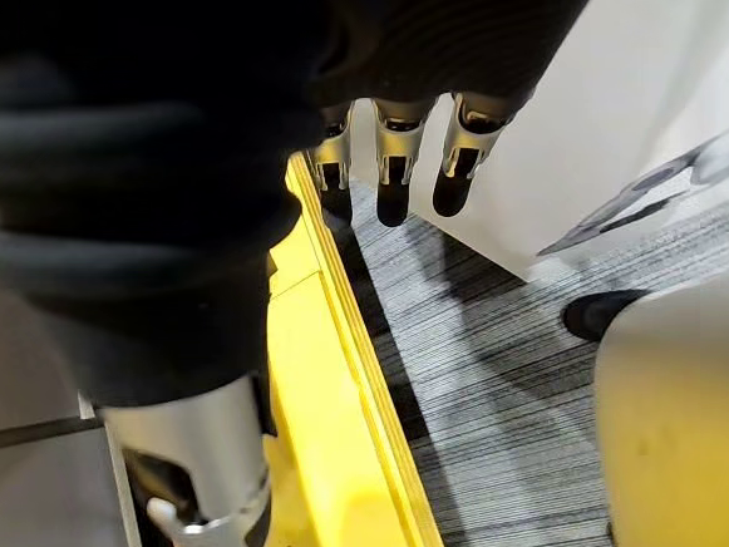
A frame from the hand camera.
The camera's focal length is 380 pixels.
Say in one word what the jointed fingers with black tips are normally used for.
Grasping
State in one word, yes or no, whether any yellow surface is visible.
Yes
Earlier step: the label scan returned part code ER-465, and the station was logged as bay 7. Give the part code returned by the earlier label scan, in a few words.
Part code ER-465
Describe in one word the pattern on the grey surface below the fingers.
Striped
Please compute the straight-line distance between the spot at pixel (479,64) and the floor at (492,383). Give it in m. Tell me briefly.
Estimated: 0.572 metres.
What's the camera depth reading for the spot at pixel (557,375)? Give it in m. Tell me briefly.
0.528 metres or so.
